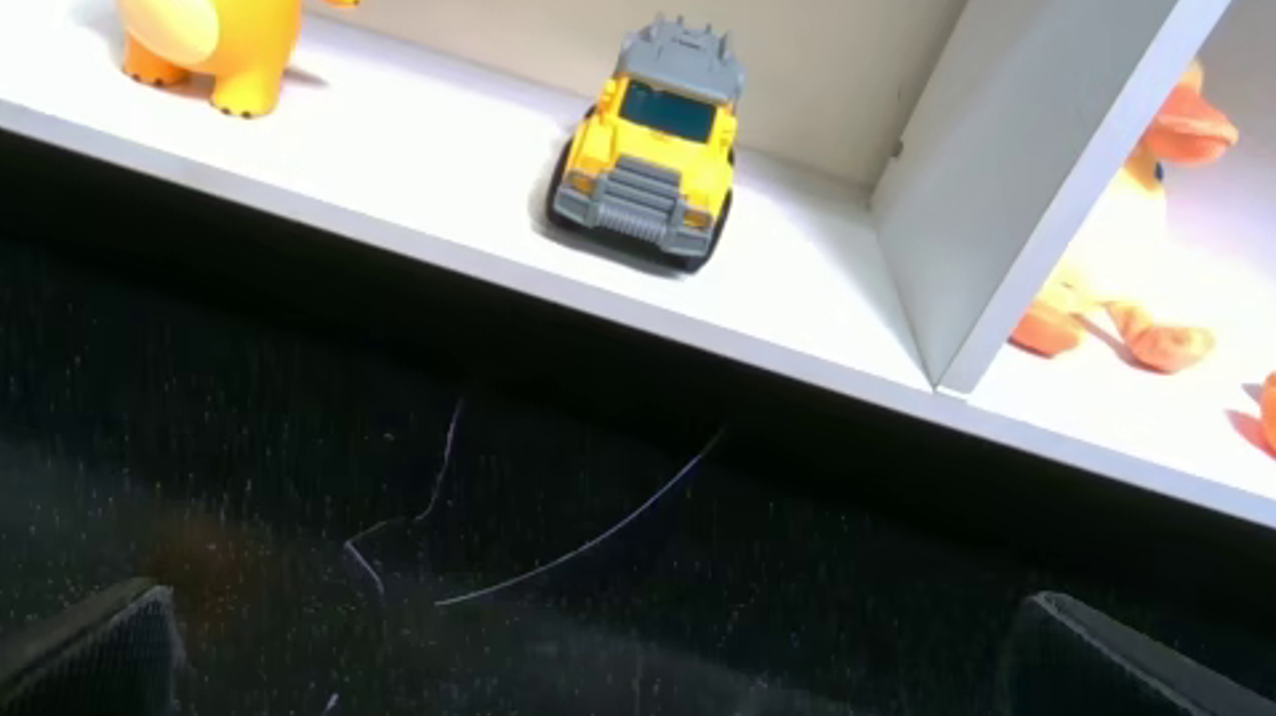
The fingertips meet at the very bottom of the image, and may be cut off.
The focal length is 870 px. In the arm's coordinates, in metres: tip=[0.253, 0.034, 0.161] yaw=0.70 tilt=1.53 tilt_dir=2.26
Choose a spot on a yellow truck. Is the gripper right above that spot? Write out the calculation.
Yellow truck: at (651, 139)
Spot straight below the gripper: below the picture
Error right in the picture ≈ 0.020 m
Error up in the picture ≈ 0.233 m
Picture right, in the arm's axes = (cos(yaw), sin(yaw)) = (cos(0.70), sin(0.70)) = (0.765, 0.644)
Picture up, in the arm's axes = (-sin(yaw), cos(yaw)) = (-0.644, 0.765)
Move = error right · picture right + error up · picture up = 0.020 · (0.765, 0.644) + 0.233 · (-0.644, 0.765) = (-0.135, 0.191) m
New position = tip + move = (0.253, 0.034) + (-0.135, 0.191) = (0.118, 0.225) m
Distance to move = √((-0.135)² + 0.191²) = 0.234 m
Lined up (within 0.02 m)? 0.234 ≥ 0.02, so no
